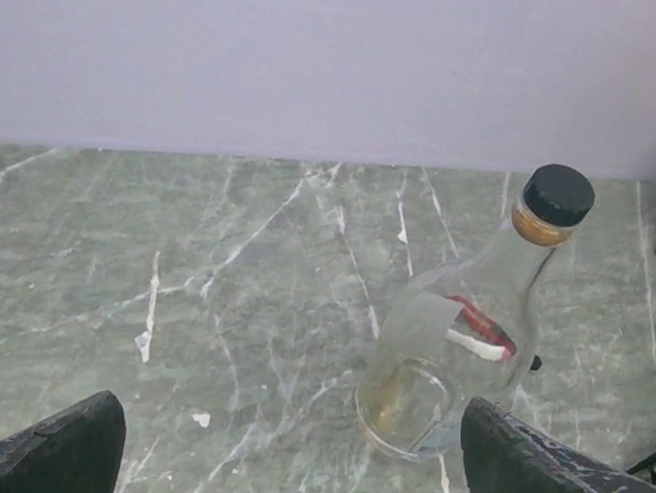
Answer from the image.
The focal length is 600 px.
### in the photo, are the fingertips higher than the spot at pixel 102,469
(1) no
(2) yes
(2) yes

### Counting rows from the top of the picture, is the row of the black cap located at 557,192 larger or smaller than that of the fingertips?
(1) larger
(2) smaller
(2) smaller

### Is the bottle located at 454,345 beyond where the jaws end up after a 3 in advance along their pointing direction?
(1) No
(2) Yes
(2) Yes

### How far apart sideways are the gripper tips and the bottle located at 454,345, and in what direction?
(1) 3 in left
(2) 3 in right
(2) 3 in right

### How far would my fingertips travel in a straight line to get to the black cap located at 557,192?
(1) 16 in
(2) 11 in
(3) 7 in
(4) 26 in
(3) 7 in

